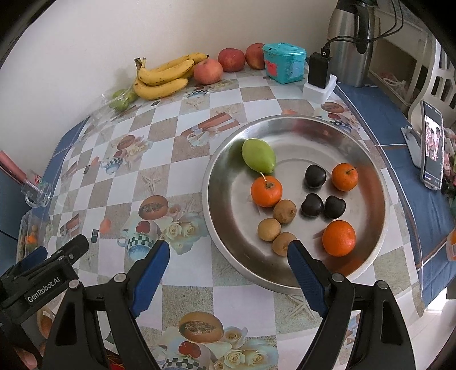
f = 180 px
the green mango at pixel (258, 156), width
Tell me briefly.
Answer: 0.044 m
